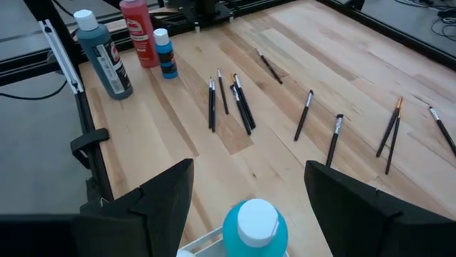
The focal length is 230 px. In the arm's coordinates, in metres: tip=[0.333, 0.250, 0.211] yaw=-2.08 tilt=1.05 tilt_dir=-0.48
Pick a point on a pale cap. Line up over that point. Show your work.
Pale cap: pixel (254, 226)
Going straight down, the gripper lands at: (248, 214)
Gap right in the image ~ 0.004 m
Gap up in the image ~ -0.008 m
Image right, in the arm's axes = (cos(yaw), sin(yaw)) = (cos(-2.08), sin(-2.08)) = (-0.487, -0.873)
Image up, in the arm's axes = (-sin(yaw), cos(yaw)) = (0.873, -0.487)
Move = gap right * image right + gap up * image up = 0.004 * (-0.487, -0.873) + (-0.008) * (0.873, -0.487) = (-0.009, 0.000) m
New position = tip + move = (0.333, 0.250) + (-0.009, 0.000) = (0.324, 0.250) m
Length of the move = sqrt((-0.009)**2 + 0.000**2) = 0.009 m
Lined up before the move (within 0.02 m)? 0.009 < 0.02, so yes
